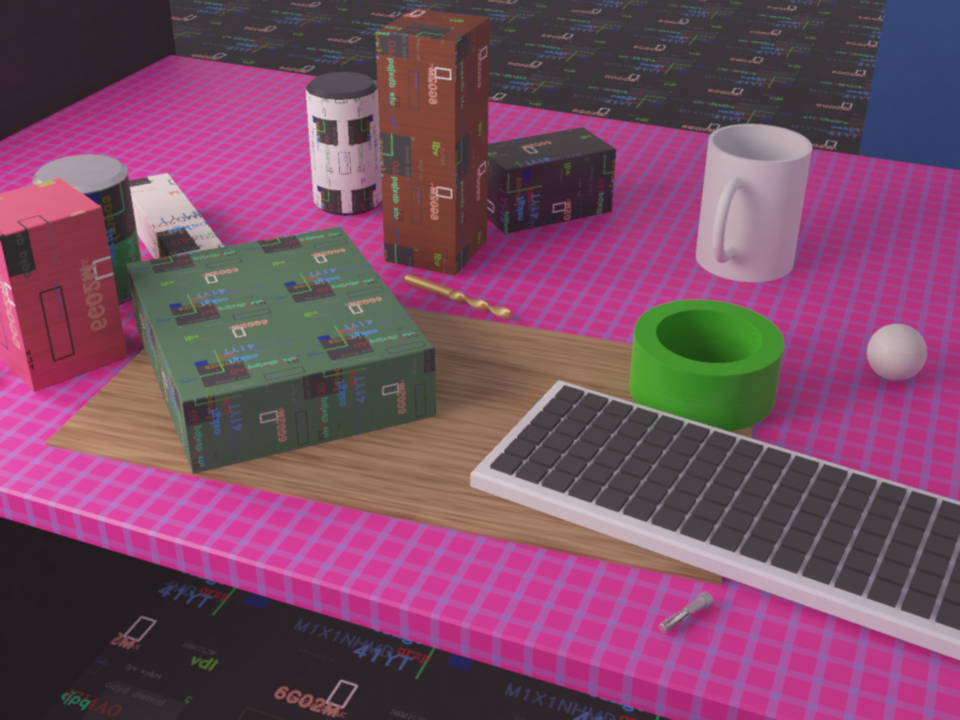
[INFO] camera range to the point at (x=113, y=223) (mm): 976
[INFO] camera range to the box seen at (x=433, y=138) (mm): 1002
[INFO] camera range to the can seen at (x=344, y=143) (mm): 1122
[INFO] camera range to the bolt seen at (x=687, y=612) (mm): 700
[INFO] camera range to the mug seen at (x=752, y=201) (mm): 1018
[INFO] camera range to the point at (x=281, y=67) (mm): 3855
